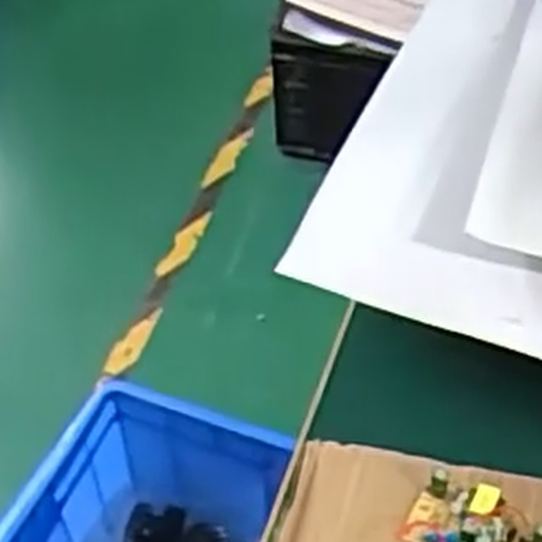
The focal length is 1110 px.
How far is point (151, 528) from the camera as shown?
51.25 inches

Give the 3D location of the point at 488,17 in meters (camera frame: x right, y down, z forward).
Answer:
(0.148, -0.172, 0.768)

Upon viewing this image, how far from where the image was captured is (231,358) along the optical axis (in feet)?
5.265

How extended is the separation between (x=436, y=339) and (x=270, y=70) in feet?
4.119

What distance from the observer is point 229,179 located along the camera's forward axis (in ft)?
6.355

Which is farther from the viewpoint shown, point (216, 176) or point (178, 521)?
point (216, 176)

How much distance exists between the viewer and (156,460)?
1296 millimetres

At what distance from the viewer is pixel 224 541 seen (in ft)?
4.165

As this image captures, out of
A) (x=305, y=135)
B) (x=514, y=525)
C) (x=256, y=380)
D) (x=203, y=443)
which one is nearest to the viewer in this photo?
(x=514, y=525)

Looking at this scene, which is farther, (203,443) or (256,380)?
(256,380)

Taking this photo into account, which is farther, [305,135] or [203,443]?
[305,135]

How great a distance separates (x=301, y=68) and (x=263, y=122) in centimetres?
13.1

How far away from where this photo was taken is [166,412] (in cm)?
122.6

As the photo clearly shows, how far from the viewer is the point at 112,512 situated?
4.365ft

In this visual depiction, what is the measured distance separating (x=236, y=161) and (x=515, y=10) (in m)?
1.187

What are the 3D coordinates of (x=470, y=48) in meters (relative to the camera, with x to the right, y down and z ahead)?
(0.132, -0.146, 0.746)

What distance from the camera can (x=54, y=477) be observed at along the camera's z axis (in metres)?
1.176

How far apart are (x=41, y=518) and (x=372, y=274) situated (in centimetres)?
64.0

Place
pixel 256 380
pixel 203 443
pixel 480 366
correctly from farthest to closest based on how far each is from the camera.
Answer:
pixel 256 380 → pixel 203 443 → pixel 480 366

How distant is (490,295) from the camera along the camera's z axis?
0.653 metres

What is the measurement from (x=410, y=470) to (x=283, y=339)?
104.2 centimetres

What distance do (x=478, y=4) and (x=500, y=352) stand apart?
0.271 metres

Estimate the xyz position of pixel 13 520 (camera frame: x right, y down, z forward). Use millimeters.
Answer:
(-260, 252, 1126)
